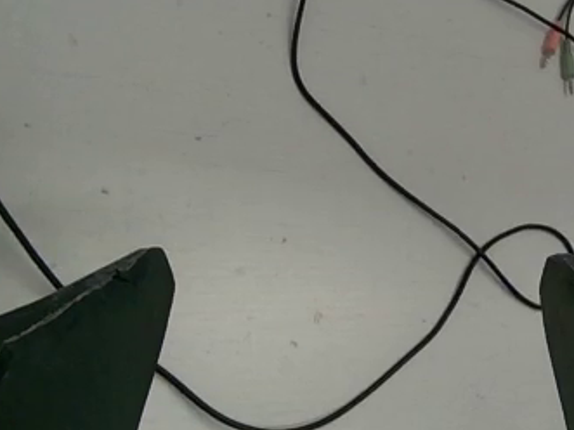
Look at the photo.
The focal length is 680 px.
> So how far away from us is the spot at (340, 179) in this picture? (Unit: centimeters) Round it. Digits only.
40
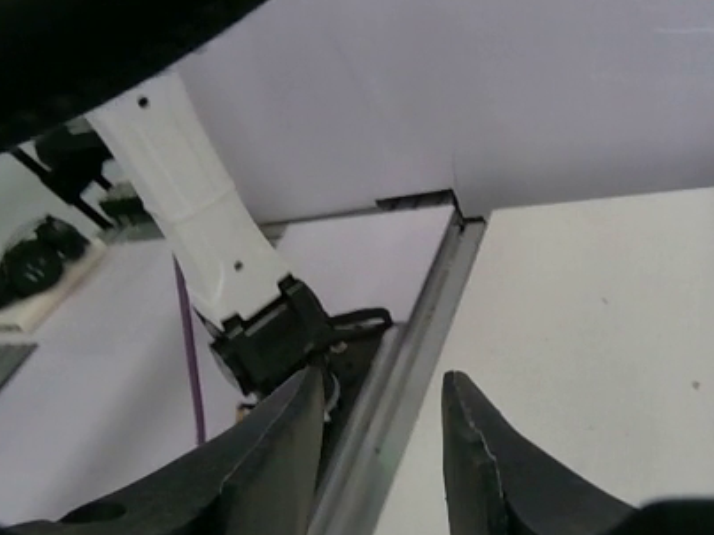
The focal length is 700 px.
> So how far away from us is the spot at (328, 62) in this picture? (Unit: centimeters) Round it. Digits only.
74
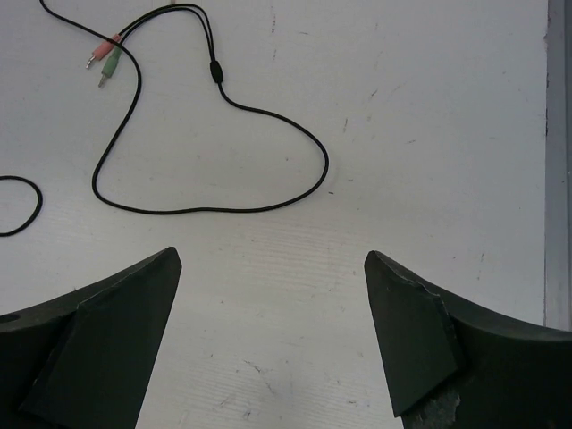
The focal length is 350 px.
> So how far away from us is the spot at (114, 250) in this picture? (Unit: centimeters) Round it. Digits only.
31
